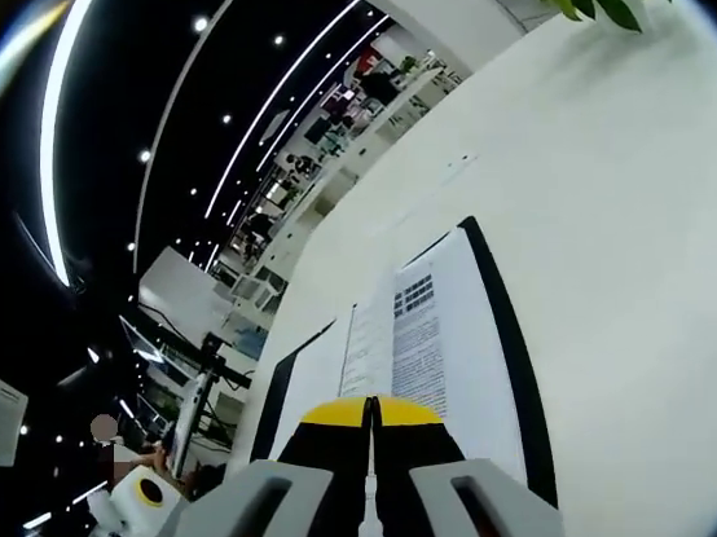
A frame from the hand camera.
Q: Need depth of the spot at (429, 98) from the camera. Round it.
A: From the viewpoint of this photo, the spot at (429, 98) is 387 cm away.
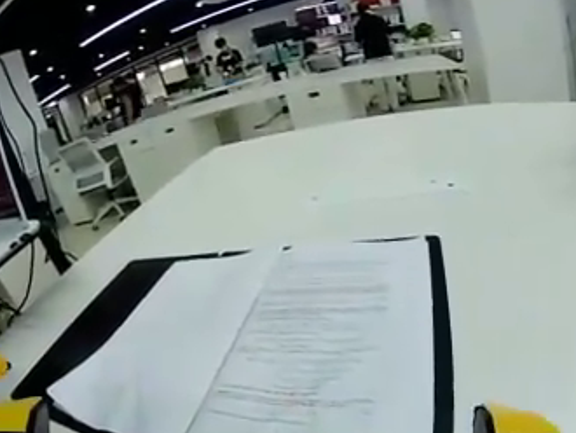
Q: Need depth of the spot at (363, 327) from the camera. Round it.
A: From the viewpoint of this photo, the spot at (363, 327) is 31 cm away.
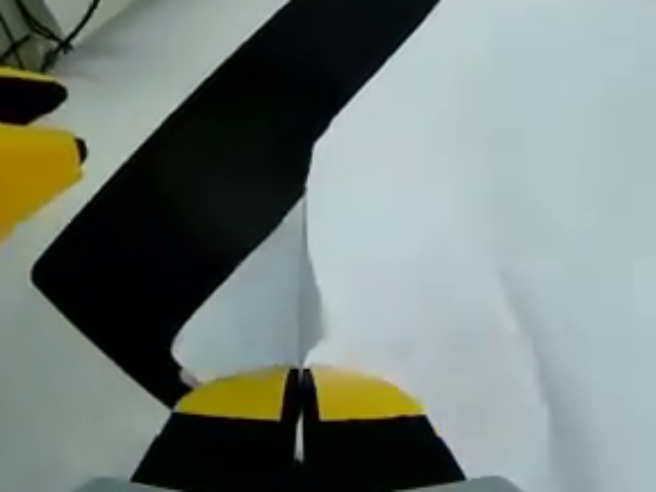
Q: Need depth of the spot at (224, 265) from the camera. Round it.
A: From the viewpoint of this photo, the spot at (224, 265) is 19 cm away.
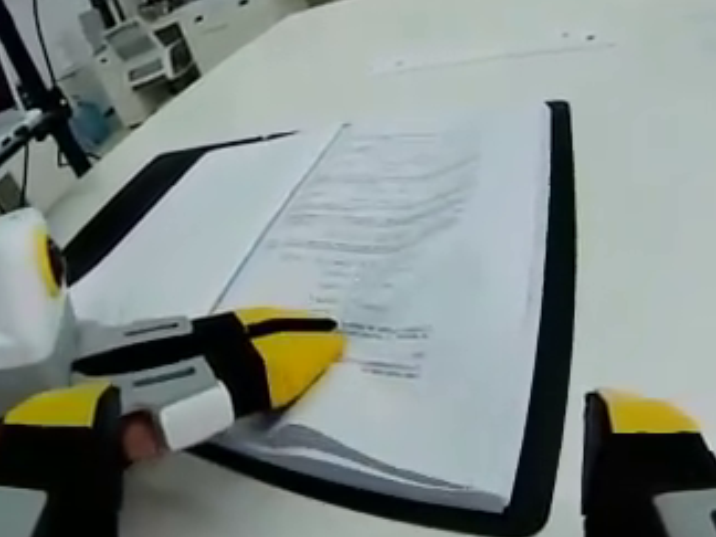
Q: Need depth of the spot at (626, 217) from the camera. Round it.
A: From the viewpoint of this photo, the spot at (626, 217) is 23 cm away.
